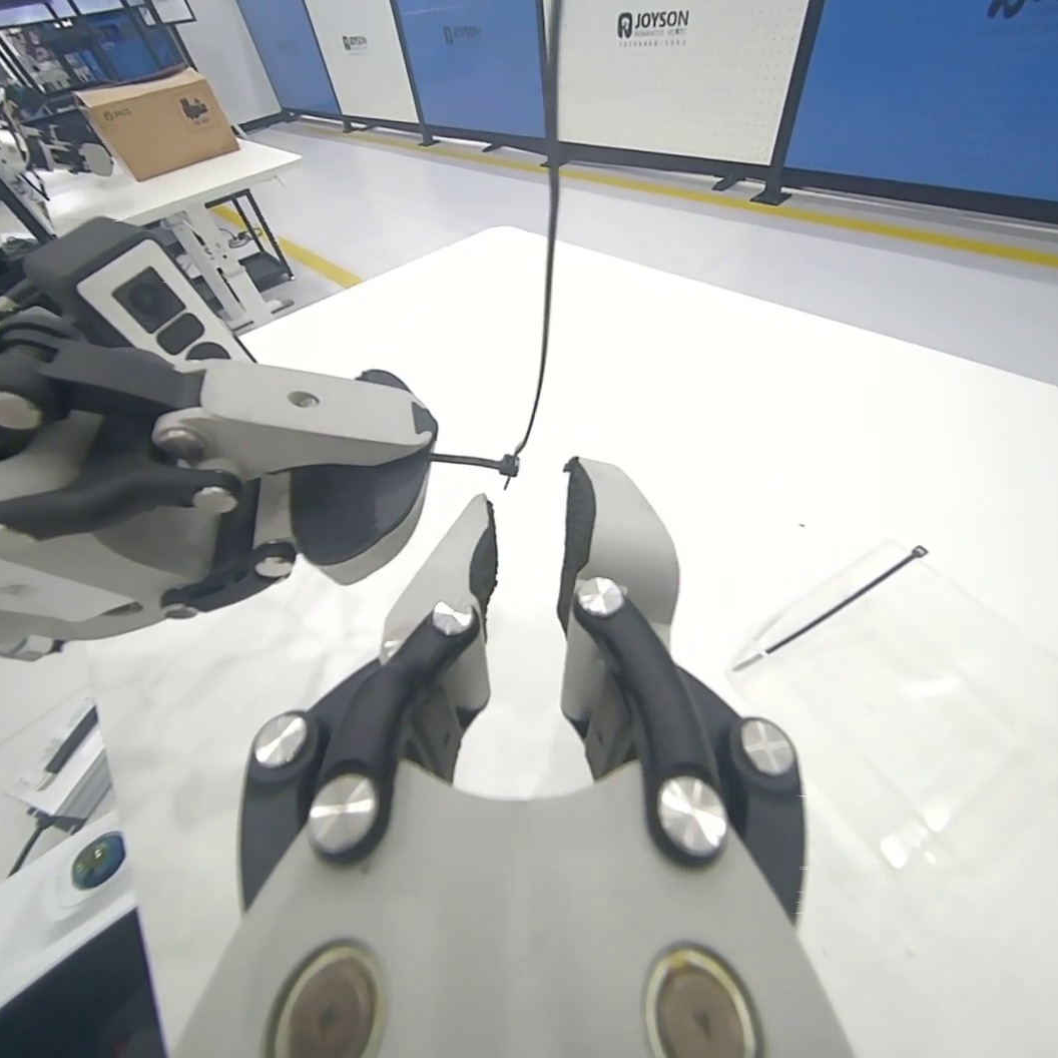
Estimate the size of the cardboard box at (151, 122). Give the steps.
Actual span: about 30.3 cm
Edges: (102, 139), (217, 101)
Span in the image = sqrt((217 - 102)^2 + (139 - 101)^2) = 121 px
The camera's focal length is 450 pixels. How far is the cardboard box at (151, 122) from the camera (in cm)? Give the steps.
Distance from the camera = focal length * actual span / span in the image = 450 * 30.3 / 121 = 112.7 cm
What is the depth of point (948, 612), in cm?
22.4
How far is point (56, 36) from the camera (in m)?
2.04
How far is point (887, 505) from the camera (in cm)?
27.2
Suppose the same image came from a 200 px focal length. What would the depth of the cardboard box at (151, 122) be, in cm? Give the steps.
Distance from the camera = focal length * actual span / span in the image = 200 * 30.3 / 121 = 50.1 cm
